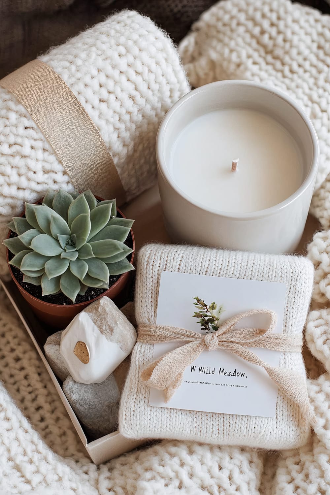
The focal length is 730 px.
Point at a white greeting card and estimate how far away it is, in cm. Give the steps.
Location: (219, 366)
Edges: (206, 276), (232, 413)
Size in pixels = sqrt((232 - 206)**2 + (413 - 276)**2) = 139 px
Actual size ~ 8.1 cm
Depth = focal length * actual size / size in pixels = 730 * 8.1 / 139 = 42.5 cm
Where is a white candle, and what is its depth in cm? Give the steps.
Location: (255, 179)
Edges: (222, 81), (252, 250)
Size in pixels = sqrt((252 - 222)**2 + (250 - 81)**2) = 172 px
Actual size ~ 10.4 cm
Depth = focal length * actual size / size in pixels = 730 * 10.4 / 172 = 44.1 cm
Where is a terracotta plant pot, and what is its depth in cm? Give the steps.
Location: (69, 310)
Edges: (32, 310), (129, 275)
Size in pixels = sqrt((129 - 32)**2 + (310 - 275)**2) = 103 px
Actual size ~ 6.2 cm
Depth = focal length * actual size / size in pixels = 730 * 6.2 / 103 = 43.9 cm
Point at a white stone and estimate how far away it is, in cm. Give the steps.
Location: (97, 341)
Edges: (77, 381), (115, 305)
Size in pixels = sqrt((115 - 77)**2 + (381 - 305)**2) = 85 px
Actual size ~ 4.9 cm
Depth = focal length * actual size / size in pixels = 730 * 4.9 / 85 = 42.1 cm
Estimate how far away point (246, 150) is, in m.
0.453
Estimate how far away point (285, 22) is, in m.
0.492
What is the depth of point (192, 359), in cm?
41.7
